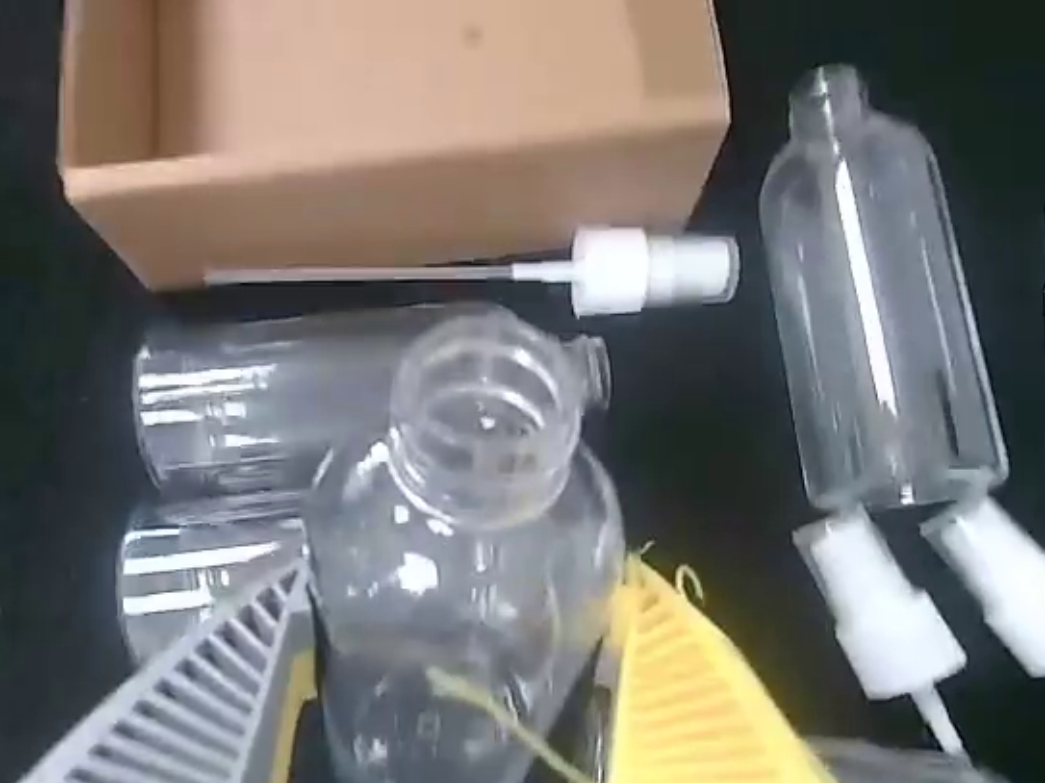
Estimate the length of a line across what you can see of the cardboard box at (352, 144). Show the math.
Physical size ≈ 14.7 cm
Edges: (60, 144), (720, 144)
Size in the image = 720 − 60 = 660 px
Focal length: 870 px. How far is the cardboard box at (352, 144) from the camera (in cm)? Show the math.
Depth = focal length × physical size ÷ size in the image = 870 × 14.7 ÷ 660 = 19.4 cm
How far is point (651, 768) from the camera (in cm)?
9.0
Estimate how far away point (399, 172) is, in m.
0.20
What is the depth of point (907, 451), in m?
0.19
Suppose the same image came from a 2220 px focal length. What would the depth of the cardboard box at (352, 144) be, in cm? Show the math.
Depth = focal length × physical size ÷ size in the image = 2220 × 14.7 ÷ 660 = 49.4 cm
